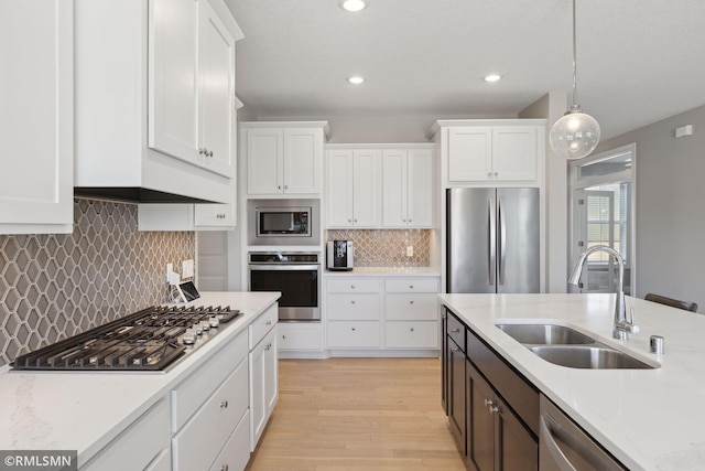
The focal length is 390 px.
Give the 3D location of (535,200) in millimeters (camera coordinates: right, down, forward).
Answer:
(1810, -348, 3881)

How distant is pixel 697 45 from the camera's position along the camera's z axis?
2.87m

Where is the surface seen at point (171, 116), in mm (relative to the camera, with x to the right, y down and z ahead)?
(-671, -440, 1455)

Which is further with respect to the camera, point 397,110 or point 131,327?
point 397,110

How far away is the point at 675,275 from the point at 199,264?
5.51m

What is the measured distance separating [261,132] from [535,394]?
11.7 ft

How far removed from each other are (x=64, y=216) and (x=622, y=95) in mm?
4722

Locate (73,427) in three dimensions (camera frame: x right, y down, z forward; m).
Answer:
(-0.65, 0.45, 0.92)

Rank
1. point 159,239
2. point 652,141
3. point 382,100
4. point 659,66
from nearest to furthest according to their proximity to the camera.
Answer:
point 159,239 < point 659,66 < point 382,100 < point 652,141

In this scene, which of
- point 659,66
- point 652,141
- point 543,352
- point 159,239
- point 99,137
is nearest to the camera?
point 99,137

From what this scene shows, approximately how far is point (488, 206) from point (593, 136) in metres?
1.62

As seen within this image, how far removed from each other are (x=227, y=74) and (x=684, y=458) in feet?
7.55

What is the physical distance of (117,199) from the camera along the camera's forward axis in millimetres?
1844

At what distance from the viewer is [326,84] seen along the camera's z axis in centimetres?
365

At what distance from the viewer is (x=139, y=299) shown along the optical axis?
2158mm

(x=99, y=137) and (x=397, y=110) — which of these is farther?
(x=397, y=110)

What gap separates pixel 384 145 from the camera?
426 centimetres

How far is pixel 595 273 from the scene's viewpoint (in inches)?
258

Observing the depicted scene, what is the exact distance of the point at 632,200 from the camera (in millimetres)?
5391

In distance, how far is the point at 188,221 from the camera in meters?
2.21

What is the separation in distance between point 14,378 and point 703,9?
3821mm

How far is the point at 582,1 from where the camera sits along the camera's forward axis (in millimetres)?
2305

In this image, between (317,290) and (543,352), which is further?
(317,290)
